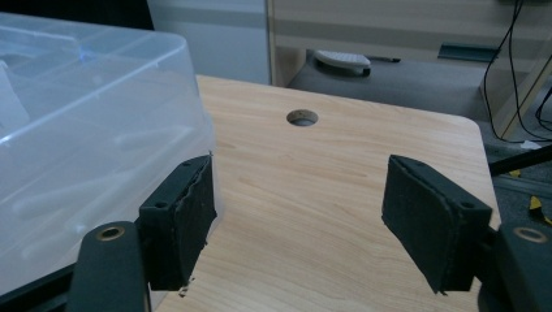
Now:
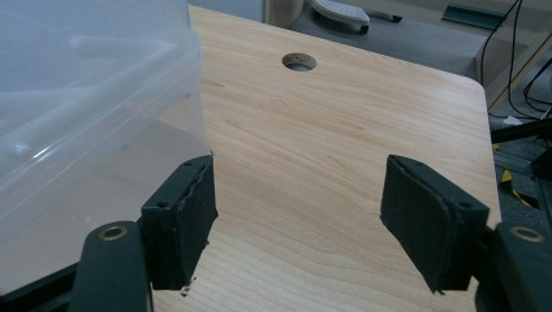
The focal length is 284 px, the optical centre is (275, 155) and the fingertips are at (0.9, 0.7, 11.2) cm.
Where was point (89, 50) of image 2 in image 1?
[128, 143]
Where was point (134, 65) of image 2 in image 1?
[162, 149]
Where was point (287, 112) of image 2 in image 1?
[293, 166]
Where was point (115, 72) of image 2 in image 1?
[147, 156]
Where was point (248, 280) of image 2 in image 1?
out of view
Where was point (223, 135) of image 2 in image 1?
[237, 193]
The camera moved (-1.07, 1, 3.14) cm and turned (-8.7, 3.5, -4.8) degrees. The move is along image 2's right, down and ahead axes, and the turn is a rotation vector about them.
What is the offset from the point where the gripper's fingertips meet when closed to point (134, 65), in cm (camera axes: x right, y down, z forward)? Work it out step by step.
Match in image 1: (162, 149)
Lens distortion: small
With the camera's turn undone = (162, 149) rotated by (8.7, -3.5, 4.8) degrees = (142, 94)
Shift in y = 94 − 65 = 29 px
Pixels from centre = 94 − 155 = -61 px
Depth = (focal length × move down − pixels from centre × move ahead) / shift = (284 × 1 − (-61) × 3.14) / 29 = (284 − (-191.54)) / 29 = 475.54 / 29 = 16.4 cm
Right of the camera = (x − centre x) × depth / focal length = (134 − 275) × 16.4 / 284 = -8.1 cm
Down from the camera = (y − centre y) × depth / focal length = (65 − 155) × 16.4 / 284 = -5.2 cm
From the fingertips = (right, down, depth) − fingertips = (-8.1, -5.2, 16.4) − (0.9, 0.7, 11.2) = (-9.0, -5.9, 5.2) cm
Is that point where the fingertips would close? no
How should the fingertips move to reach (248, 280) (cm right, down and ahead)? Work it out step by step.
Match in image 1: out of view, so can't triangulate
Estimated depth ≈ 20.2 cm
Right of the camera = (x − centre x) × depth / focal length = (248 − 275) × 20.2 / 284 = -1.9 cm
Down from the camera = (y − centre y) × depth / focal length = (280 − 155) × 20.2 / 284 = 8.9 cm
From the fingertips = (right, down, depth) − fingertips = (-1.9, 8.9, 20.2) − (0.9, 0.7, 11.2) = (-2.8, 8.2, 9.0) cm
Is that point where the fingertips would close? no
